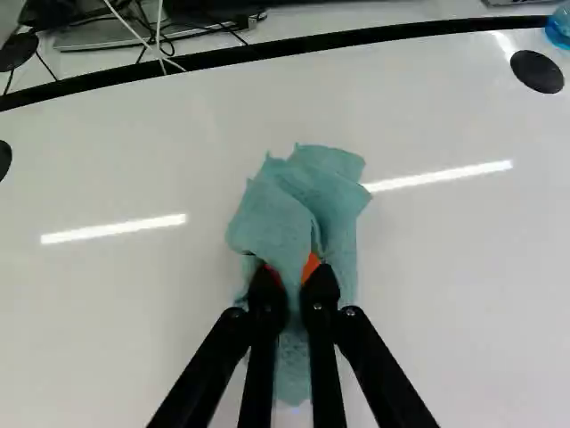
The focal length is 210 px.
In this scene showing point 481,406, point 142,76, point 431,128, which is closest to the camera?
point 481,406

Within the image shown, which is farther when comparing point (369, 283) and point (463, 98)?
point (463, 98)

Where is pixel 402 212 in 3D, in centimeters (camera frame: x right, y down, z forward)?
(13.0, -1.1, 25.2)

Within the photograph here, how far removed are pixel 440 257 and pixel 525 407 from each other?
0.542ft

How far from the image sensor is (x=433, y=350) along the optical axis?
213 millimetres

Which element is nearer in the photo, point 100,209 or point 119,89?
point 100,209

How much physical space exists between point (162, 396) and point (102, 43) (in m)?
0.482

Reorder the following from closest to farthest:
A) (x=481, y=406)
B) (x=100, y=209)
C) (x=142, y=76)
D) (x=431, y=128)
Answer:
(x=481, y=406)
(x=100, y=209)
(x=431, y=128)
(x=142, y=76)

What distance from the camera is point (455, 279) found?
0.761ft

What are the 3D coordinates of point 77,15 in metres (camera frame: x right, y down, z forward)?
(-0.324, -0.309, 0.294)

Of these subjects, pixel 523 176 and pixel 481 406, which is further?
pixel 523 176

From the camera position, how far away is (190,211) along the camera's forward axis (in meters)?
0.252

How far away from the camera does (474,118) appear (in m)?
0.290

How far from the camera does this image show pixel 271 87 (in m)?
0.303

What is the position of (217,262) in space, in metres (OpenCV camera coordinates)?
(-0.083, 0.045, 0.235)

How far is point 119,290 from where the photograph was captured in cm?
22.5

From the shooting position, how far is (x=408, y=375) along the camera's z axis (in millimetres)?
207

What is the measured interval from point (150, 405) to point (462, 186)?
414 mm

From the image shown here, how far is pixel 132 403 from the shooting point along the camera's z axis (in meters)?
0.196

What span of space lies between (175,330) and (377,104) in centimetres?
37.2

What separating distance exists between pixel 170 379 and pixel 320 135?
0.318m

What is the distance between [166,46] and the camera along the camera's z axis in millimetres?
317

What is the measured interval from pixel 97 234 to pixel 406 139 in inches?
15.67
